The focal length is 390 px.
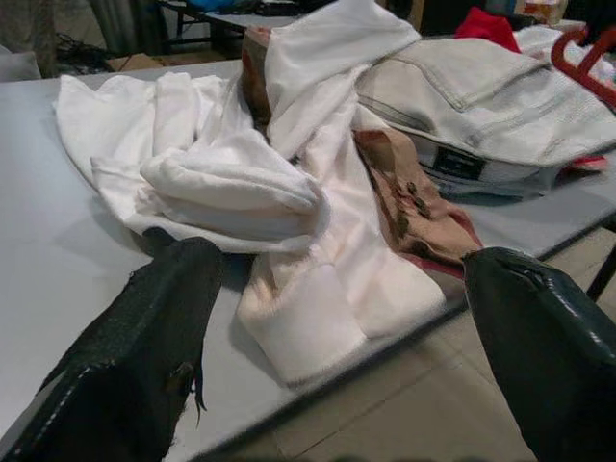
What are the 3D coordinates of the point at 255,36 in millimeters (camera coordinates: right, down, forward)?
(-51, -177, 356)

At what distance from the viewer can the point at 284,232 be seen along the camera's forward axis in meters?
0.21

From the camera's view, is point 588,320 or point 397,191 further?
point 397,191

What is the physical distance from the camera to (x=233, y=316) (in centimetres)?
21.6

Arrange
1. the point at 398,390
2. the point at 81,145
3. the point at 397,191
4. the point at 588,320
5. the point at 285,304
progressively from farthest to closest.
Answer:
1. the point at 398,390
2. the point at 81,145
3. the point at 397,191
4. the point at 285,304
5. the point at 588,320

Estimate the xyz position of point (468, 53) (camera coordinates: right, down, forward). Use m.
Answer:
(0.155, -0.178, 0.393)

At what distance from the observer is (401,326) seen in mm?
218

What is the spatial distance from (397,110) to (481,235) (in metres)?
0.13

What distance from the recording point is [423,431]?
851 mm

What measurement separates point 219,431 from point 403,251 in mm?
156

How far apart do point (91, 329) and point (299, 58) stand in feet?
1.10

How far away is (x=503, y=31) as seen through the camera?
0.56m

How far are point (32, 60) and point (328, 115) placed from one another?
1.18 m

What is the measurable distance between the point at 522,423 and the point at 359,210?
0.21m

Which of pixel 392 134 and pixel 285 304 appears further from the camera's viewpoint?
pixel 392 134

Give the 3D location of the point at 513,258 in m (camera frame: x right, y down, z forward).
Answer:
(0.043, 0.006, 0.084)

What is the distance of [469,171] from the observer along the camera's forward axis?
12.65 inches

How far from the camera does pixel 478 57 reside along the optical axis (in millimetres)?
388

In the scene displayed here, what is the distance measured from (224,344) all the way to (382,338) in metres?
0.08

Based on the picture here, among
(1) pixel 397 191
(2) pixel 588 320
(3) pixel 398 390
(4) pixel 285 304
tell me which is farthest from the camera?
(3) pixel 398 390

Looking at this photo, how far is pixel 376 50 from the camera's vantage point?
37.8cm

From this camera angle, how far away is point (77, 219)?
296 mm

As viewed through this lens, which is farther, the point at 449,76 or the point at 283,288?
the point at 449,76
